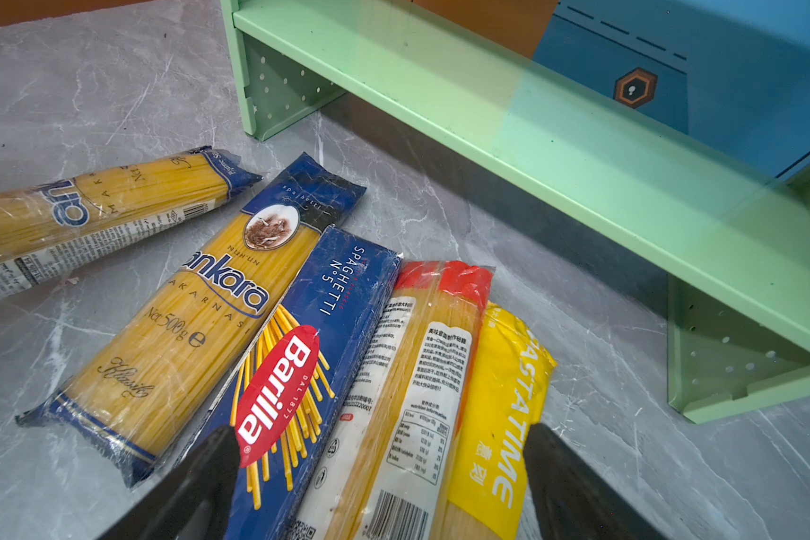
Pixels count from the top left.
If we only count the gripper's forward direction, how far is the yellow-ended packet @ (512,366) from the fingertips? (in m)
0.119
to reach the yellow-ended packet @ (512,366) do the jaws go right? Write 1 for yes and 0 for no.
1
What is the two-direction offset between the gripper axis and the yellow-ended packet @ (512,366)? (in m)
right 0.099, then down 0.091
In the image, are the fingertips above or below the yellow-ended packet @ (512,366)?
below
